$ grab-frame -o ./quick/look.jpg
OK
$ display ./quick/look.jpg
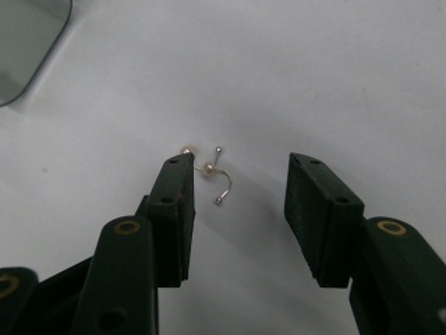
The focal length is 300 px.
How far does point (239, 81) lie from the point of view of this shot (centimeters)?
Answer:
12.5
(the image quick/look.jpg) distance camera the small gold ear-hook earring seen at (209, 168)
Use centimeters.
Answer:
12.1
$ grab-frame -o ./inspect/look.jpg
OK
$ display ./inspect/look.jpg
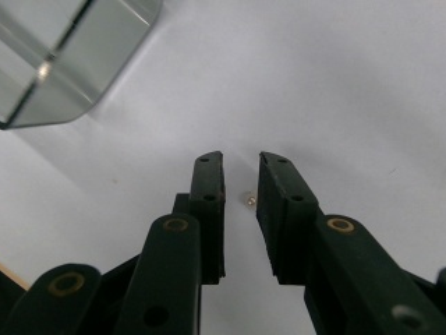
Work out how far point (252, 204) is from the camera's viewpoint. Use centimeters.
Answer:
12.8
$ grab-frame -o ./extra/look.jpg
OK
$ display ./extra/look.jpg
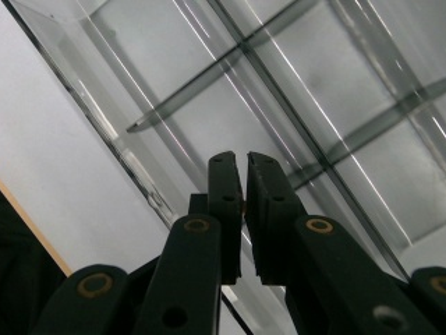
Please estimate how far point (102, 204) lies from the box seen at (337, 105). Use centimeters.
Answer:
12.4
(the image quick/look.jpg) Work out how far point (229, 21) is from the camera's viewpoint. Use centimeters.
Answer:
12.8
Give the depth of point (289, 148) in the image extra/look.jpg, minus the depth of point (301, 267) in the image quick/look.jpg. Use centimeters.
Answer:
2.6
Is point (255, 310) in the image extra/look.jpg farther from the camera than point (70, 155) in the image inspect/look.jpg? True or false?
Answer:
True.
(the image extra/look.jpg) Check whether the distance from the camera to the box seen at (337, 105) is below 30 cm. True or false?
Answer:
True.
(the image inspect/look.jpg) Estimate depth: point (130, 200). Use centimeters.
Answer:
13.0
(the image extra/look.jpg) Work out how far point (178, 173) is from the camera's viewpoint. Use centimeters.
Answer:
14.8
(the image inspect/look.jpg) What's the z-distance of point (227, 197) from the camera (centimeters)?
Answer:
12.7
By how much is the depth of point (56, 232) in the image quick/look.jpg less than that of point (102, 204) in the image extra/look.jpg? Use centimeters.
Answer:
3.4
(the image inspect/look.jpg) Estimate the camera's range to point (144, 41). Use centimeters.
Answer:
11.6
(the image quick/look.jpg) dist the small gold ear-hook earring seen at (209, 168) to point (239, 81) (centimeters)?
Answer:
3.8
